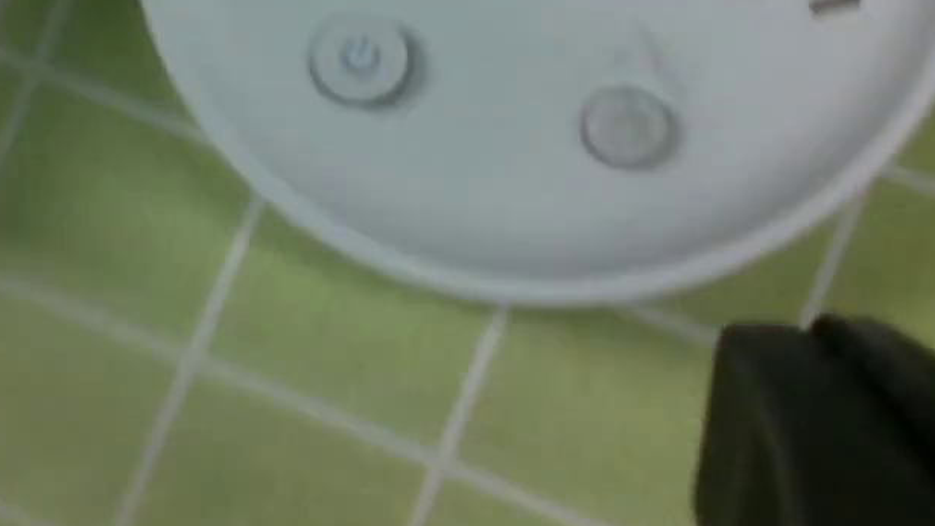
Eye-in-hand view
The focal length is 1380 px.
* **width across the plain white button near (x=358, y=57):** 15 millimeters
